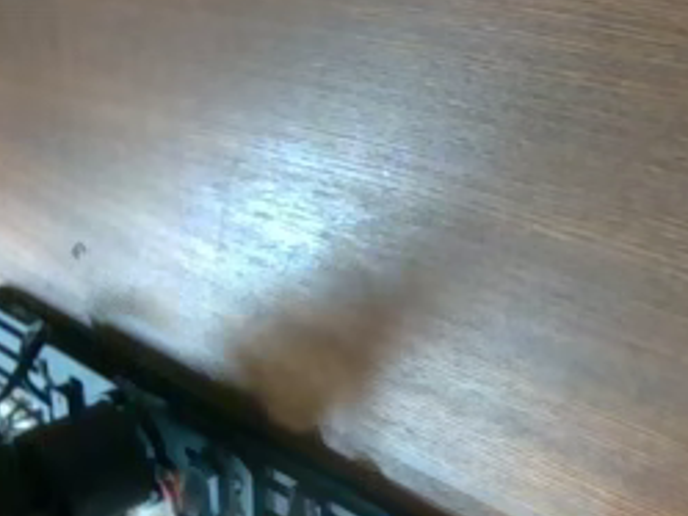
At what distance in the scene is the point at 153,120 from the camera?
476mm

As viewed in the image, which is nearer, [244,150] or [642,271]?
[642,271]

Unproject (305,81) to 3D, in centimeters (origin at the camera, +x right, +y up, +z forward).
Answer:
(-1.5, 7.6, 39.1)

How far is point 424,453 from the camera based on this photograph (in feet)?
1.312

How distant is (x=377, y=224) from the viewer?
383 millimetres

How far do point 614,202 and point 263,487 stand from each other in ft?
0.813

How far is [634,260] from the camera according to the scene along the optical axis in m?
0.300

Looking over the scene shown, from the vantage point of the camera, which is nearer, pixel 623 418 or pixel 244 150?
pixel 623 418

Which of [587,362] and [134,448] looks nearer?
[587,362]

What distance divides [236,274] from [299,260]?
0.168 feet

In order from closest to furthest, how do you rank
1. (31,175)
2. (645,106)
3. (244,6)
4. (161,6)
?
(645,106)
(244,6)
(161,6)
(31,175)

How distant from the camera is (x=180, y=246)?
1.605 ft

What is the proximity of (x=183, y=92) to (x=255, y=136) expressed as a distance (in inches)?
2.14

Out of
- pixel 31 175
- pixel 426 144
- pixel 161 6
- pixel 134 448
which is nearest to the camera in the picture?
pixel 426 144

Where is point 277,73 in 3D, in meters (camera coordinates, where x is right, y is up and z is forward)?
(-0.028, 0.081, 0.402)

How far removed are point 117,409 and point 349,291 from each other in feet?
0.569

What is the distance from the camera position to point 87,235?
556 millimetres

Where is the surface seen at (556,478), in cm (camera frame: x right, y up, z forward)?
(8.5, -8.8, 34.9)

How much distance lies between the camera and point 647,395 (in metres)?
0.310

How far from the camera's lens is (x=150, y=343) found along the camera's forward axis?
538 millimetres

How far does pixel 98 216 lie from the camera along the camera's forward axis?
0.540 m

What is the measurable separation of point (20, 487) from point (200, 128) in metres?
0.190

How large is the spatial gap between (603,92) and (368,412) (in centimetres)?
19.4
